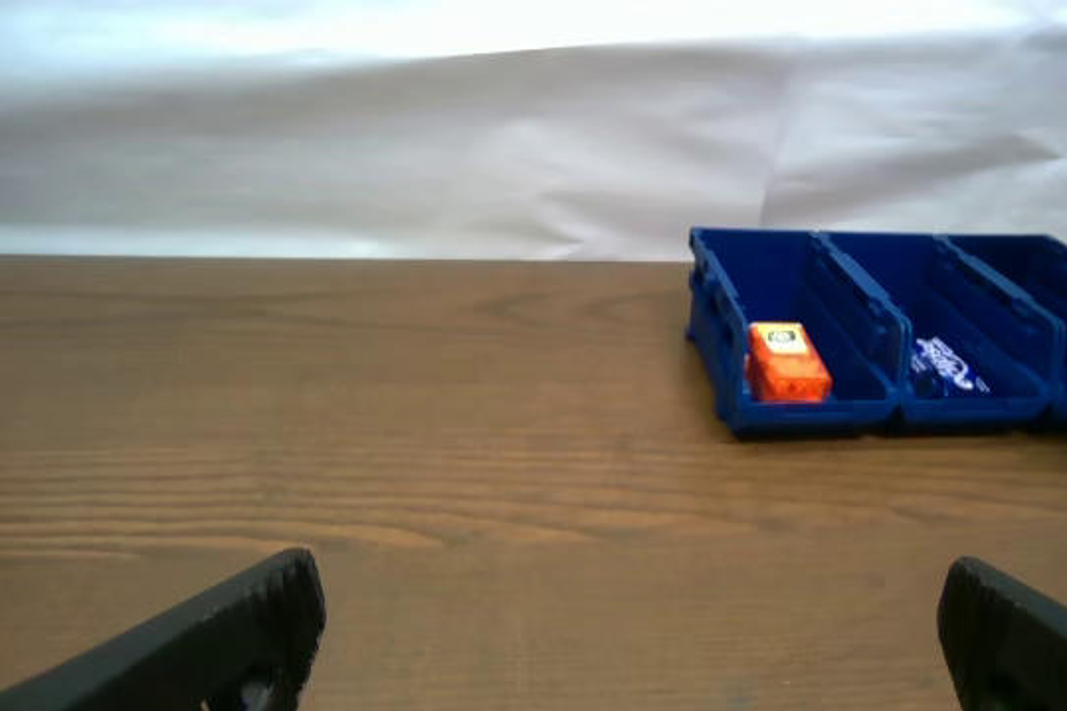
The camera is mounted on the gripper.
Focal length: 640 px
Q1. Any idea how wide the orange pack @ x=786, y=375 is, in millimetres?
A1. 44 millimetres, roughly.

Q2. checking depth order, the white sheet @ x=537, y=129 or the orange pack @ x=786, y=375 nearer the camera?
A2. The orange pack is nearer the lens.

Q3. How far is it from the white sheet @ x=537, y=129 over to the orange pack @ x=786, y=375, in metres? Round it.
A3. Around 0.32 metres.

